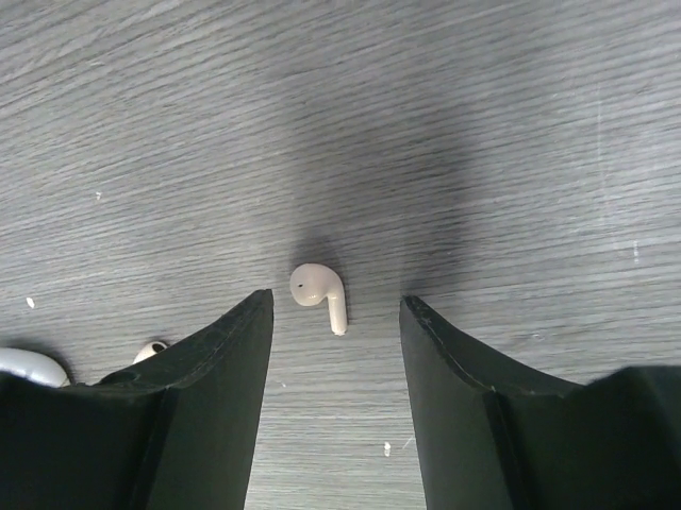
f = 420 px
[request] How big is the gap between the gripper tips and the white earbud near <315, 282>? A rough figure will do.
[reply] 1 cm.
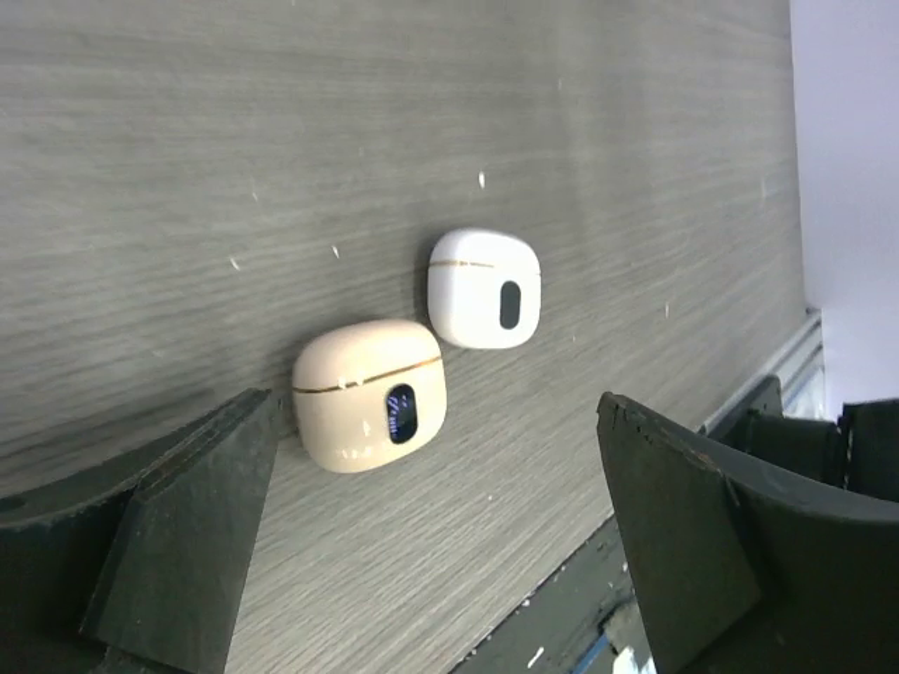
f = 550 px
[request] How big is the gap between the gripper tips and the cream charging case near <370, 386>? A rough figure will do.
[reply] 2 cm.
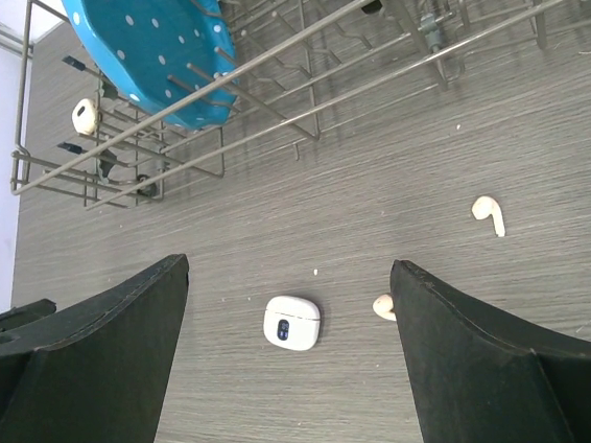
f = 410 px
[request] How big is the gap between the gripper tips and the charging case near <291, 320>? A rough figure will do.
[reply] 21 cm.
